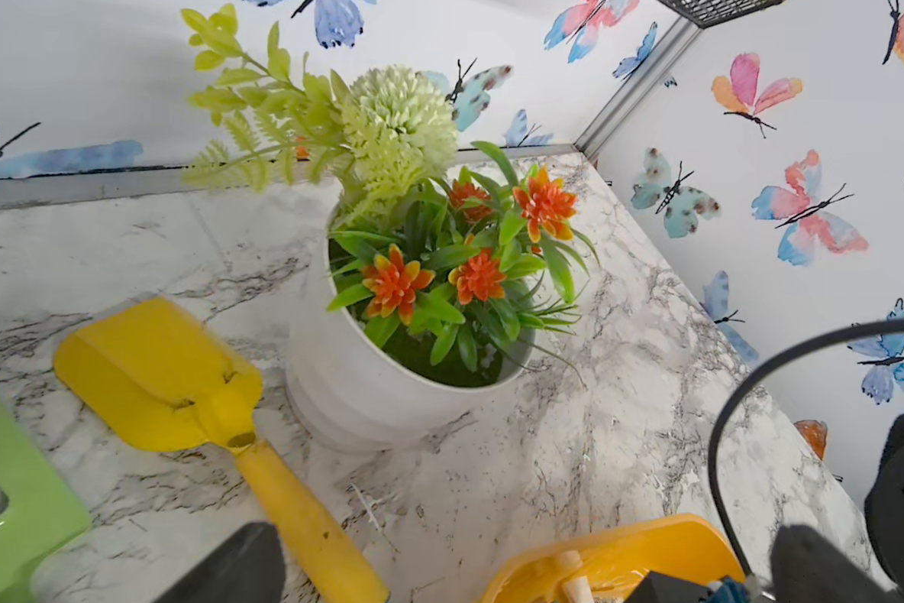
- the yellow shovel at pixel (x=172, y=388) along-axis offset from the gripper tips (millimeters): 135
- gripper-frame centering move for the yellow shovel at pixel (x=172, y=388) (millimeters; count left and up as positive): [173, -82]
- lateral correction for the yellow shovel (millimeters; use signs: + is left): 173
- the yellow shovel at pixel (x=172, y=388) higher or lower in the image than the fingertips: higher
